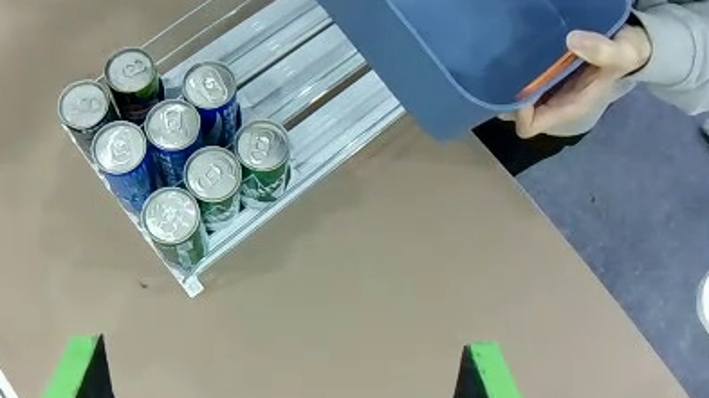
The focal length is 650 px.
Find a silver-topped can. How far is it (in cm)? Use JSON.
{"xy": [213, 171], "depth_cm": 57.7}
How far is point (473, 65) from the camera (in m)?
0.527
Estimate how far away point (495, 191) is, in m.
0.729
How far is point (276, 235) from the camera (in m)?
0.705
